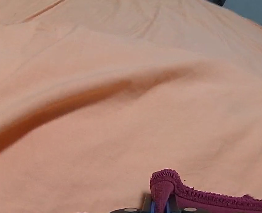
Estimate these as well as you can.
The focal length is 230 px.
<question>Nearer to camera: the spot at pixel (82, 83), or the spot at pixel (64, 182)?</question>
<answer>the spot at pixel (64, 182)</answer>
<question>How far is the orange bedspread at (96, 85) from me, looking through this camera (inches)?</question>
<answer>roughly 9.2 inches</answer>
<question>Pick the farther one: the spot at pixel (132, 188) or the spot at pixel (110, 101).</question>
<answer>the spot at pixel (110, 101)</answer>
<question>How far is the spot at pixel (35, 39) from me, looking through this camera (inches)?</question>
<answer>roughly 10.6 inches</answer>
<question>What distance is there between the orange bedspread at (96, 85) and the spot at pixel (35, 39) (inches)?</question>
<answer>roughly 4.6 inches</answer>
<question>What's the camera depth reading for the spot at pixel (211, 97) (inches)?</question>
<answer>roughly 11.5 inches</answer>
